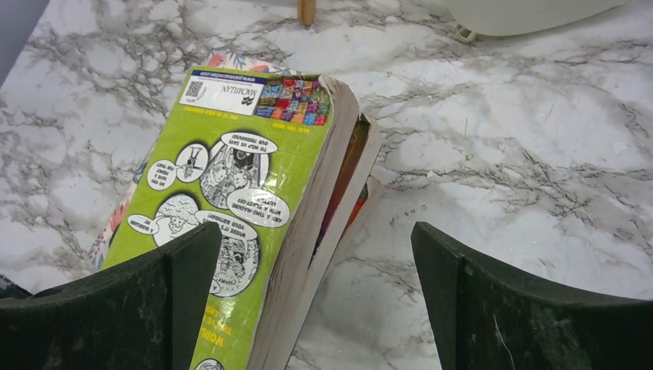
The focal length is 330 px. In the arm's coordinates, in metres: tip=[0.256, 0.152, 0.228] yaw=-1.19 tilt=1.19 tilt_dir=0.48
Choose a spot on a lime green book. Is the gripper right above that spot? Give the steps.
Lime green book: at (246, 162)
Where the gripper would land: (372, 263)
Gap right in the picture ≈ -0.050 m
Gap up in the picture ≈ 0.047 m
Picture right, in the arm's axes = (cos(yaw), sin(yaw)) = (cos(-1.19), sin(-1.19)) = (0.372, -0.928)
Picture up, in the arm's axes = (-sin(yaw), cos(yaw)) = (0.928, 0.372)
Move = gap right × picture right + gap up × picture up = -0.050 × (0.372, -0.928) + 0.047 × (0.928, 0.372) = (0.025, 0.064) m
Goal = tip + move = (0.256, 0.152) + (0.025, 0.064) = (0.281, 0.216) m
Distance to move = √(0.025² + 0.064²) = 0.069 m
Lined up (within 0.02 m)? 0.069 ≥ 0.02, so no
